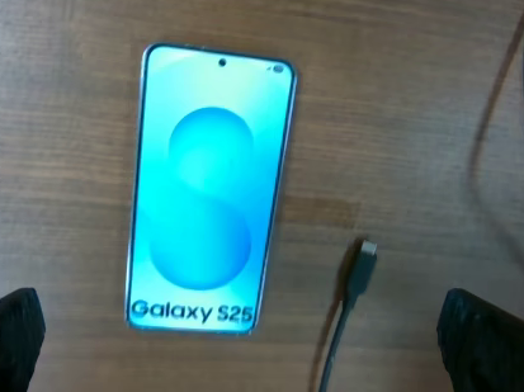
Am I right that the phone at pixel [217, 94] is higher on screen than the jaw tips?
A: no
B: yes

B

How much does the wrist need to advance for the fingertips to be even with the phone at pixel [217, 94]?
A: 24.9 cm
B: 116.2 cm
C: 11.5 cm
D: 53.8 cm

C

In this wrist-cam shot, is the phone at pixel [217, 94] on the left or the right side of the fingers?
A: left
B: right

A

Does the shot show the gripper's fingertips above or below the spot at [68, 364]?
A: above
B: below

A

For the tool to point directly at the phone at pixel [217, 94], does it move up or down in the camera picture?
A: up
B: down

A

